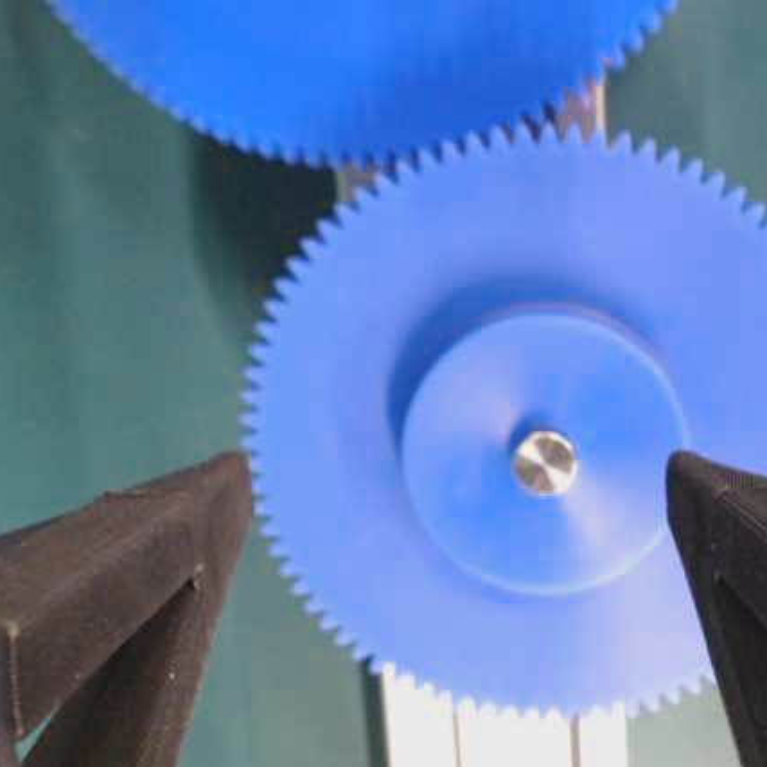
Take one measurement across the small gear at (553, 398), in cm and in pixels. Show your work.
Real size ≈ 12.3 cm
Edge pixels: (354, 652), (724, 182)
Size in pixels = sqrt((724 - 354)^2 + (652 - 182)^2) = 598 px
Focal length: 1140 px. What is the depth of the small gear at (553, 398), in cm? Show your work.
Distance = focal length * real size / size in pixels = 1140 * 12.3 / 598 = 23.4 cm
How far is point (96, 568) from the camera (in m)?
0.112
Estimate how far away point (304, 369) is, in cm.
23.0
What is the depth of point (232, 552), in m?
0.157
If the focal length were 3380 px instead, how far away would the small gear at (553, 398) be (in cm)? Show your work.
Distance = focal length * real size / size in pixels = 3380 * 12.3 / 598 = 69.5 cm
